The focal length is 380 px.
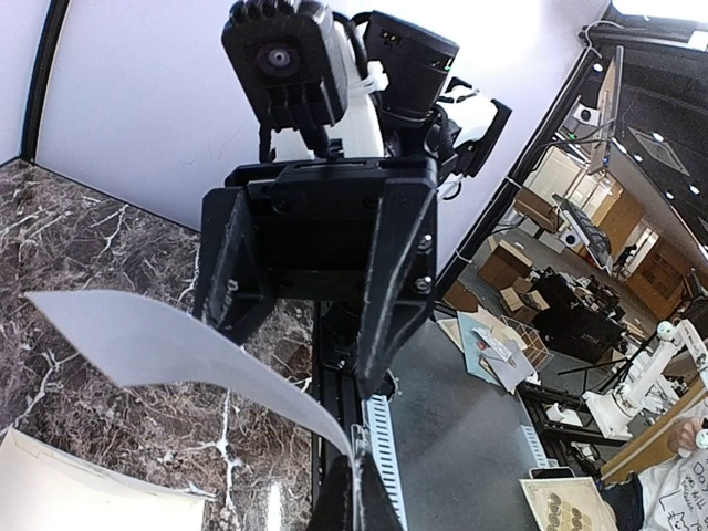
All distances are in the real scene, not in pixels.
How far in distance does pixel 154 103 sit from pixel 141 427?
58.6cm

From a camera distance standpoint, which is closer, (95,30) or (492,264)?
(95,30)

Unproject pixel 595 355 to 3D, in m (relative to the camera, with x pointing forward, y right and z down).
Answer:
(3.286, 2.611, 0.922)

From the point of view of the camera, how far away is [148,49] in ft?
1.88

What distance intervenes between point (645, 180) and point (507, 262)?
3.47 m

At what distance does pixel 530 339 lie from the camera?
2844 mm

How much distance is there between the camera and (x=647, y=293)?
4.39 m

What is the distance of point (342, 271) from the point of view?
18.4 centimetres

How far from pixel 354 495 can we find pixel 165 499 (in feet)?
1.11

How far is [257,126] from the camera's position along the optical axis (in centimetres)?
66.9

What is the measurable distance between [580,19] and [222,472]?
0.97m

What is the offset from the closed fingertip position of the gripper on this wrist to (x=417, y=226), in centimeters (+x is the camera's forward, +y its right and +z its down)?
(4.3, 2.4, -6.9)

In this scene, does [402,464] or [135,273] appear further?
[135,273]

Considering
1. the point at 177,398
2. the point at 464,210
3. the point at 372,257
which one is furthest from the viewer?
the point at 464,210

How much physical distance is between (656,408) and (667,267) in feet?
6.97

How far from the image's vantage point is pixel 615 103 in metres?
0.49

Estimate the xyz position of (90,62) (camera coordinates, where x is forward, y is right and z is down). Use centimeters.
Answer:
(56.8, -51.3, -41.1)

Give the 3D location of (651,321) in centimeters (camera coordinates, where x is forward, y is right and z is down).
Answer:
(417.4, 438.8, 77.9)

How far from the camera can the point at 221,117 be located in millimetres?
656

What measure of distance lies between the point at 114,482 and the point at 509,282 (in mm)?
3812

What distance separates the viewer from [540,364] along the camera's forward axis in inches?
107.96

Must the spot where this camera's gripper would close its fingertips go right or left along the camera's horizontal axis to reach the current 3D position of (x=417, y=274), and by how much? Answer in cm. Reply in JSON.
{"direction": "right", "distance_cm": 2.9}

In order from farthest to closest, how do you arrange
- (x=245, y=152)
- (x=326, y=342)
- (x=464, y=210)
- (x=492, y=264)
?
(x=492, y=264), (x=464, y=210), (x=245, y=152), (x=326, y=342)

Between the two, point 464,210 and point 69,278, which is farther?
point 464,210

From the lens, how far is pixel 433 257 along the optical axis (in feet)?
0.53

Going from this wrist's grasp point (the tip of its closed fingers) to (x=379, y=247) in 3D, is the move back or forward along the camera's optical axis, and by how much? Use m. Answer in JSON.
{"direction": "forward", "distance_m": 0.040}

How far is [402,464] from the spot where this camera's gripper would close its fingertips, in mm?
450
